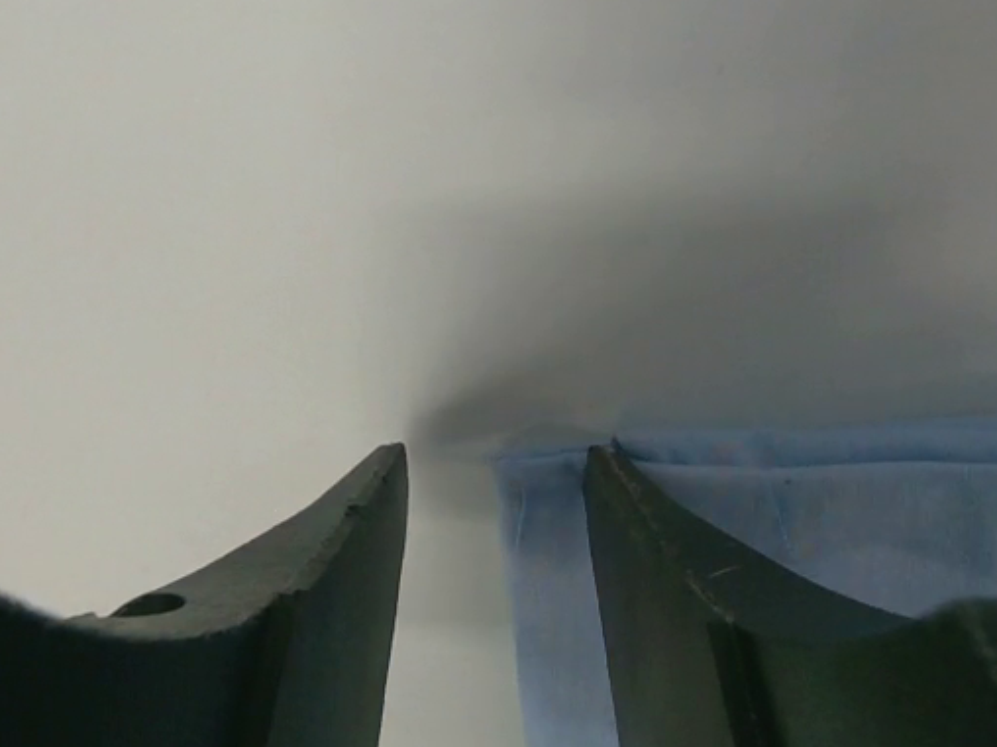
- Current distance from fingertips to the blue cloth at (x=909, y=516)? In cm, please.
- 8.1 cm.
